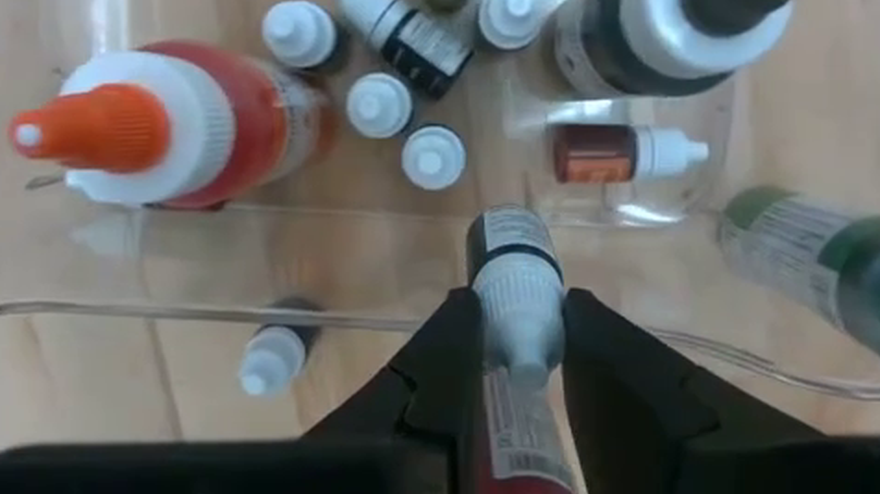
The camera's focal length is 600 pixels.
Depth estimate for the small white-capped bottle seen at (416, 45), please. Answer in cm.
17.3

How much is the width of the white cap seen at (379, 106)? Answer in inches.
0.7

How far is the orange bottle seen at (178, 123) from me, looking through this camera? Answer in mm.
103

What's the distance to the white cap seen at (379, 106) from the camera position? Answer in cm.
15.9

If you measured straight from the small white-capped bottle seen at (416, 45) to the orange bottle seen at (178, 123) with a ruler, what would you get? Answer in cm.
8.5

